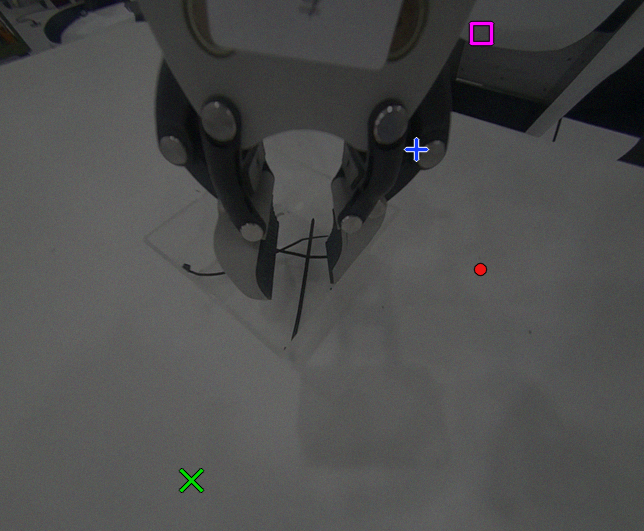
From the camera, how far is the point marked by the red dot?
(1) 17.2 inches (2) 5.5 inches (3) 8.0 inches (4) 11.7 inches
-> 2
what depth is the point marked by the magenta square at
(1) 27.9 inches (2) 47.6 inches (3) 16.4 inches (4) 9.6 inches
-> 4
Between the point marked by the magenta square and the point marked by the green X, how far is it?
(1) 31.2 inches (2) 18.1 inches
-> 2
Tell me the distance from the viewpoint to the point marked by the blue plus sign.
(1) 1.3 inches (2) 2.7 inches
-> 2
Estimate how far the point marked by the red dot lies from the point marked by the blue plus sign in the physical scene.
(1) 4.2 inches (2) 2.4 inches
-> 1
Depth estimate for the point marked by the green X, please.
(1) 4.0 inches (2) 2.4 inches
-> 1
